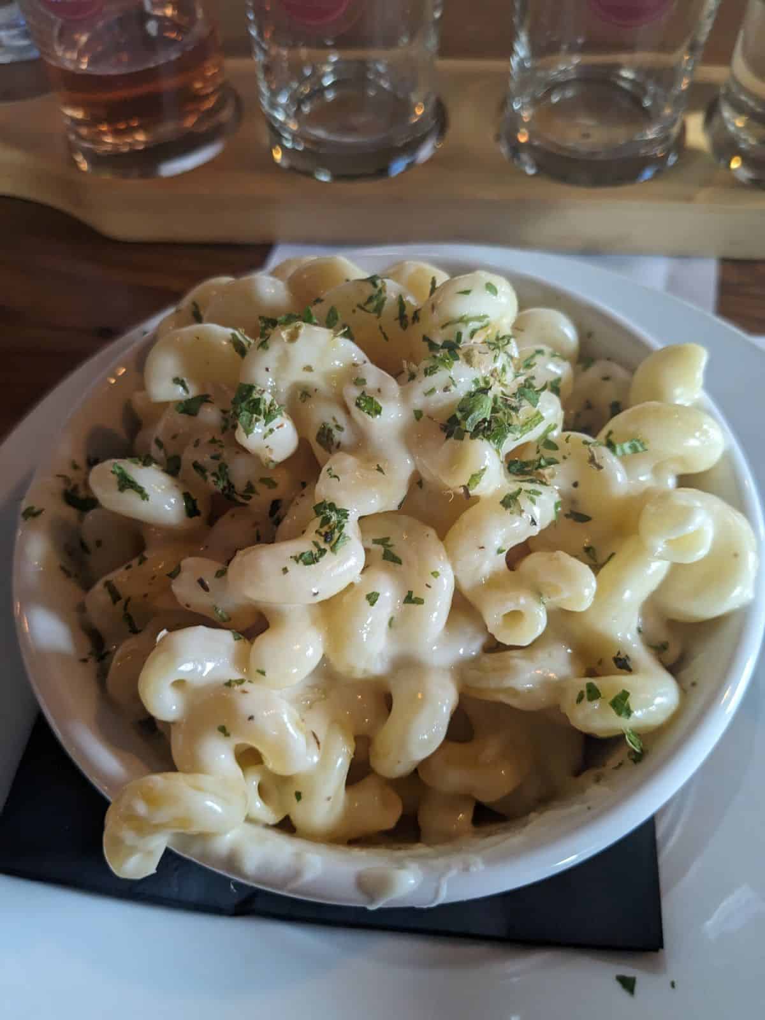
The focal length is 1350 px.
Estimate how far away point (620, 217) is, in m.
0.344
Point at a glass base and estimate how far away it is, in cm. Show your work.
Position in the image: (590, 135)
Edges: (500, 129), (683, 141)
Span in pixels = √((683 − 500)² + (141 − 129)²) = 183 px
Real span ≈ 4.9 cm
Distance from the camera = focal length × real span / span in pixels = 1350 × 4.9 / 183 = 36.1 cm
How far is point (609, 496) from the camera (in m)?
0.233
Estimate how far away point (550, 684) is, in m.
0.222
